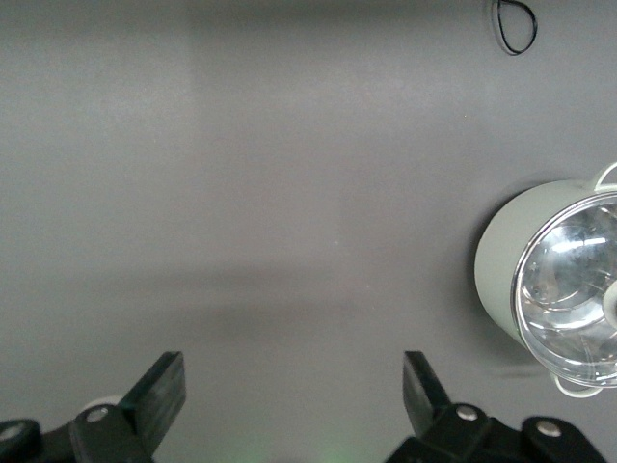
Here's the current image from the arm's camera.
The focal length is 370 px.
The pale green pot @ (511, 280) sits 45.4 centimeters from the camera.
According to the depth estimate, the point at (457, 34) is 51.2 centimeters from the camera.
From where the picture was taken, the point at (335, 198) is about 56.1 centimeters away.
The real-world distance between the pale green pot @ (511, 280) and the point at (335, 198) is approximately 25.9 centimeters.
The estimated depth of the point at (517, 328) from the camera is 45.7 centimeters.
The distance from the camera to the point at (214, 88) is 53.3 centimeters.
